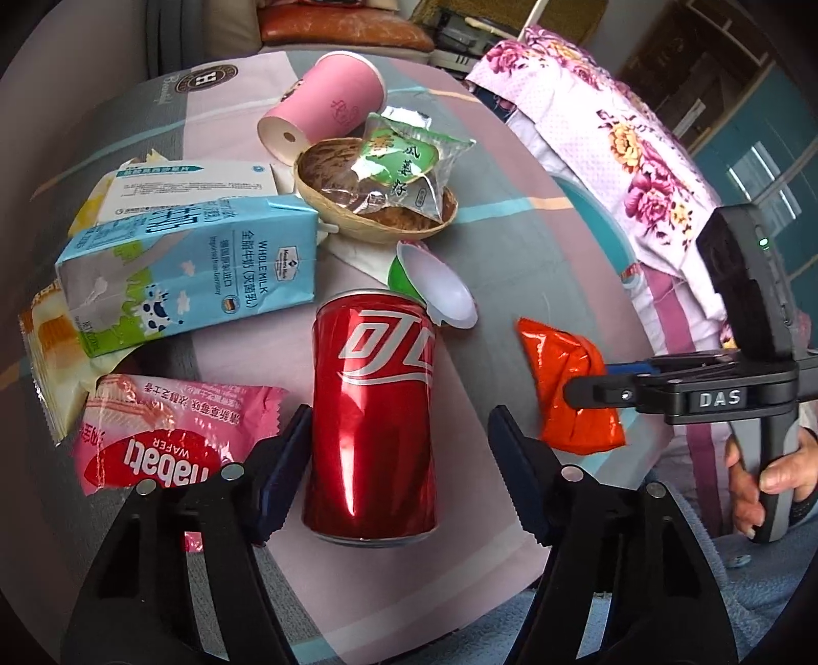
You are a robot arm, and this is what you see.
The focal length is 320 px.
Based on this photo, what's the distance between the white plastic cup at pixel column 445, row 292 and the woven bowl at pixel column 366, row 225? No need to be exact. Straight line: 0.06 metres.
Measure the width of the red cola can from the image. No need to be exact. That'd be about 0.04 metres.
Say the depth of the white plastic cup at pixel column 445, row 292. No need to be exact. About 0.17 metres.
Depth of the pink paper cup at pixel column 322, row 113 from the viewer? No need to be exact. 0.17 metres, roughly.
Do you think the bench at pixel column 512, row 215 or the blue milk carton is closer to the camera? Pretty sure it's the blue milk carton.
